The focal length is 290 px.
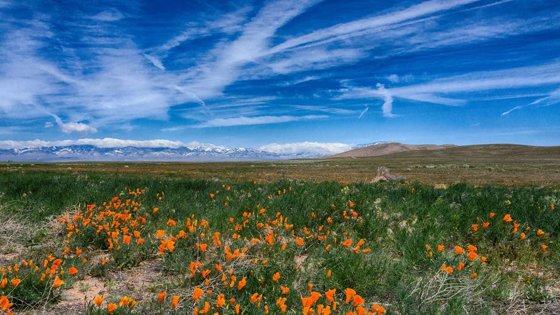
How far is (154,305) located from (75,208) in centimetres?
491

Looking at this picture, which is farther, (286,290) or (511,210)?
(511,210)

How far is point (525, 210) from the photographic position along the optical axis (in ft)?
21.1

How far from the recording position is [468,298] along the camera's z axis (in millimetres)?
3336

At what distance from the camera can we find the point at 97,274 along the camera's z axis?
14.1ft

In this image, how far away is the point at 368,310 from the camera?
3.34m

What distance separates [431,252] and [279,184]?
19.7 feet

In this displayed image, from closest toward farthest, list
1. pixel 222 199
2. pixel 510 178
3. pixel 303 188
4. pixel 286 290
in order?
pixel 286 290, pixel 222 199, pixel 303 188, pixel 510 178

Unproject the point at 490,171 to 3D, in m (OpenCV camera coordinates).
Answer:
(25.47, 1.72, 35.00)

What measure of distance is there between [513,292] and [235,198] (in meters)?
6.09

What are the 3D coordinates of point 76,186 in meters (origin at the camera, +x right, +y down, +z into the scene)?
(-6.60, 0.93, 9.38)

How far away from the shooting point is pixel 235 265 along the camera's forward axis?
3.94 m

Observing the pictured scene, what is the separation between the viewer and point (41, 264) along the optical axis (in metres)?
4.43

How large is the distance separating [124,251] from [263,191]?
483 centimetres

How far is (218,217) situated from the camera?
20.3 feet

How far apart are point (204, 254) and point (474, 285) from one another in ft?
11.9

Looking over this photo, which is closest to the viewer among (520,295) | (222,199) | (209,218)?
(520,295)

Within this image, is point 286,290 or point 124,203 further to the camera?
point 124,203

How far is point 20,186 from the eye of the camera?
9.20m

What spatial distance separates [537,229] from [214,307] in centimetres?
614

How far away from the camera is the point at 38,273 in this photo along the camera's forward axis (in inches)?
142

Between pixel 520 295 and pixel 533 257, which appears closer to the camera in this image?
pixel 520 295

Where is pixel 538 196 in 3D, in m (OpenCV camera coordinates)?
(7.42, 1.11, 8.30)
